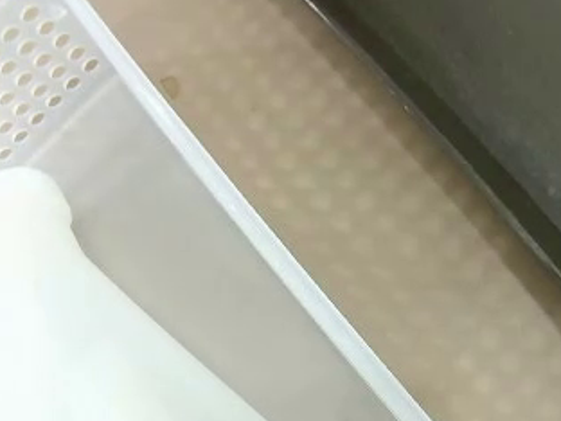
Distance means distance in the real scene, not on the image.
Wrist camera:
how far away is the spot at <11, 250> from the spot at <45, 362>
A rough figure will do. 2 in
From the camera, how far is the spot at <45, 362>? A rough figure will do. 8 in
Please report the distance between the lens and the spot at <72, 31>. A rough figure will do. 11 in
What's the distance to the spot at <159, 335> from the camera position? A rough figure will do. 8 in
